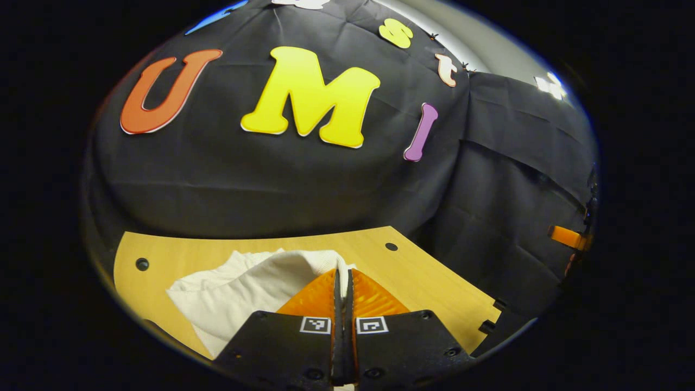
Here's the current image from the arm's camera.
> Depth estimate for the point at 315,78, please. (in cm)
32.6
> What's the distance to the point at 335,95 from the camera position (cm)?
37.6
> As seen in the photo, which lies farther from the camera: the point at 463,308 or the point at 456,126?
point at 456,126
> Find the distance between the point at 330,163 and the camera. (in cm)
47.5
> Which lies at the greater depth: the point at 219,164 or the point at 309,149?
point at 309,149
> what is distance between the point at 330,163 and the point at 456,126
(in cm)
73.8
